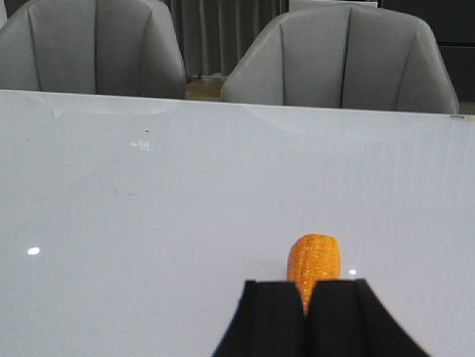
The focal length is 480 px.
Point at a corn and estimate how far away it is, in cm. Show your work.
Location: (315, 253)
Edges: (287, 273), (339, 273)
Span in pixels = 339 − 287 = 52 px
Real span ≈ 4.0 cm
Depth = focal length × real span ÷ span in pixels = 480 × 4.0 ÷ 52 = 36.9 cm
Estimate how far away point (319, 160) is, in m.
0.667
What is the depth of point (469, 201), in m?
0.567
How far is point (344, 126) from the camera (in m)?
0.805
